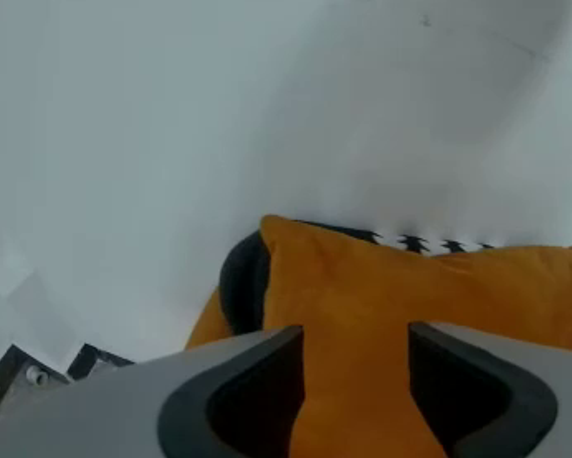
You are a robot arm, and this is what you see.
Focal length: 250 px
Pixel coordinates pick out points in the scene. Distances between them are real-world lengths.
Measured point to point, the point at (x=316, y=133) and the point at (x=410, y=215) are 0.168 m apart.
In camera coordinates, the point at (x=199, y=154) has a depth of 0.316 m.
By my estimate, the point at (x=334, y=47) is 0.239 m from the camera.
